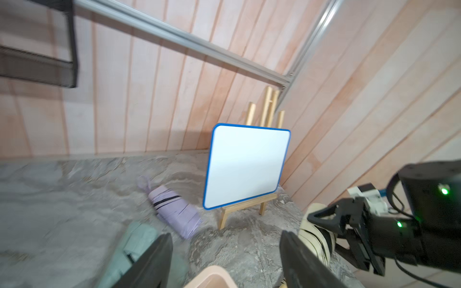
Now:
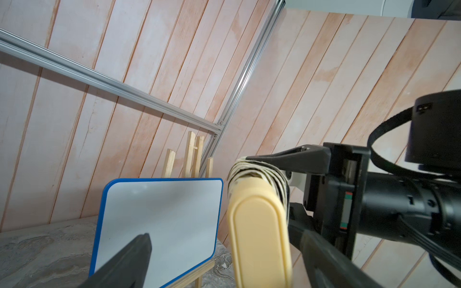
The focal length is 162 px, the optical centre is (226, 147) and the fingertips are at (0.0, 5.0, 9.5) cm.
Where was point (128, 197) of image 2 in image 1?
[227, 137]
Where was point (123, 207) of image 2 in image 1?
[224, 143]
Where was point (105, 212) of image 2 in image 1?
[213, 145]
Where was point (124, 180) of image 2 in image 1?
[224, 124]
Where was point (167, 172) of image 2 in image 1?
[248, 121]
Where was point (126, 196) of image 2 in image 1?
[225, 136]
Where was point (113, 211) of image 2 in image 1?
[218, 146]
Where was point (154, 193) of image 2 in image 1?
[243, 136]
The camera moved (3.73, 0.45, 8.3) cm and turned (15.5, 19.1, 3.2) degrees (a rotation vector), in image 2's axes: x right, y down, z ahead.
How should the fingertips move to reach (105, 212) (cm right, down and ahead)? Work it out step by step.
Same point in image 1: (213, 145)
Lens distortion: small
Without the rotation = (213, 145) rotated by (-15.5, -19.1, -3.2) degrees = (154, 195)
Parallax in x = 154 - 105 = 49 px
Pixels from centre = 154 - 226 = -72 px
Depth = (focal length · move right - pixels from centre · move ahead) / parallax = (162 · 3.73 - (-72) · 8.3) / 49 = (604.26 - (-597.6)) / 49 = 1201.86 / 49 = 24.5 cm
Right of the camera ≈ -18.4 cm
Down from the camera ≈ 9.2 cm
Offset = (right, down, depth) - fingertips = (-18.4, 9.2, 24.5) - (0.0, 5.0, 9.5) = (-18.4, 4.2, 15.0) cm
Between the fingers? no
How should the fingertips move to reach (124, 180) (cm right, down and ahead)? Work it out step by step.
Same point in image 1: (224, 124)
Lens distortion: small
Without the rotation = (224, 124) rotated by (-15.5, -19.1, -3.2) degrees = (167, 170)
Parallax in x = 167 - 124 = 43 px
Pixels from centre = 167 - 226 = -59 px
Depth = (focal length · move right - pixels from centre · move ahead) / parallax = (162 · 3.73 - (-59) · 8.3) / 43 = (604.26 - (-489.7)) / 43 = 1093.96 / 43 = 25.4 cm
Right of the camera ≈ -16.1 cm
Down from the camera ≈ 4.9 cm
Offset = (right, down, depth) - fingertips = (-16.1, 4.9, 25.4) - (0.0, 5.0, 9.5) = (-16.1, -0.1, 15.9) cm
Between the fingers? no
